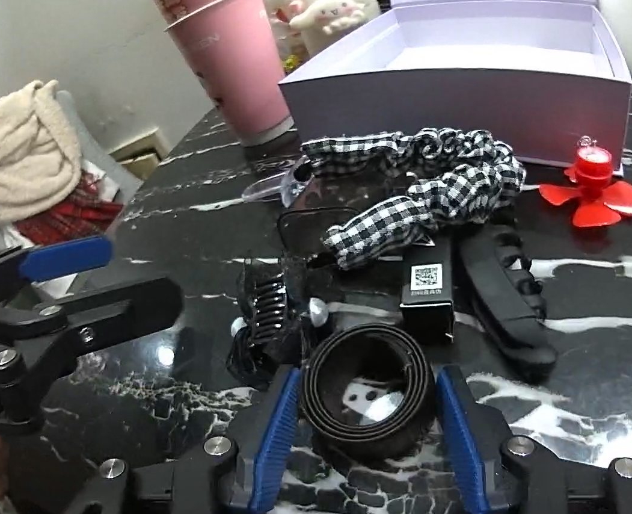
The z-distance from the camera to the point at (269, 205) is 24.4 centimetres.
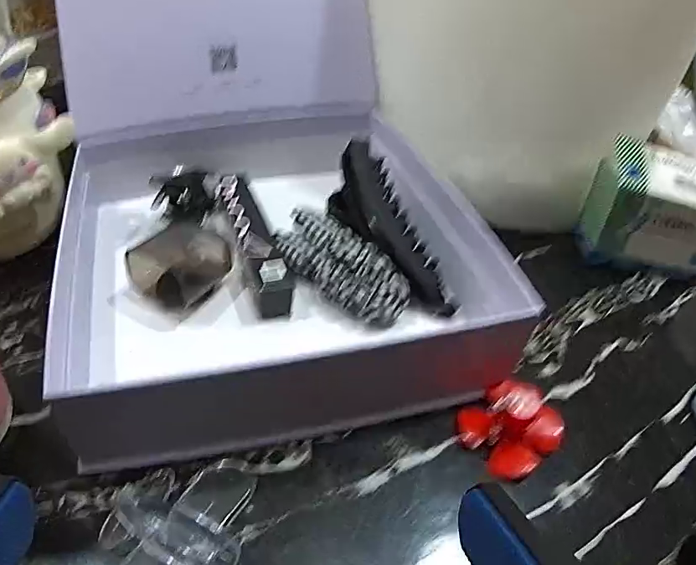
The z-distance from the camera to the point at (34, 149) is 25.8 centimetres.
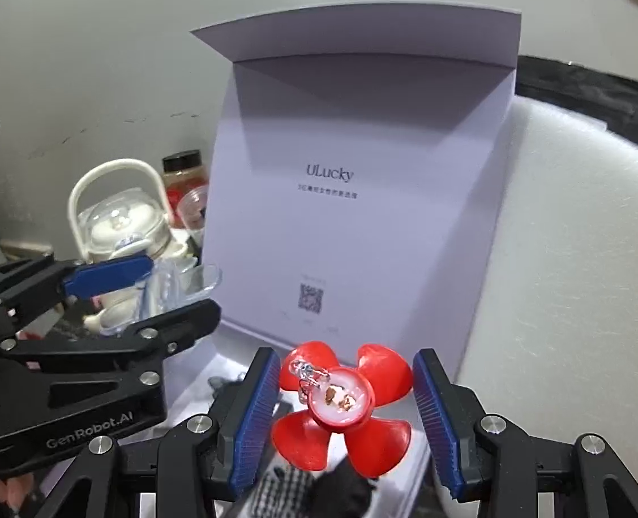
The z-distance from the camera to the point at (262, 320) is 27.4 centimetres.
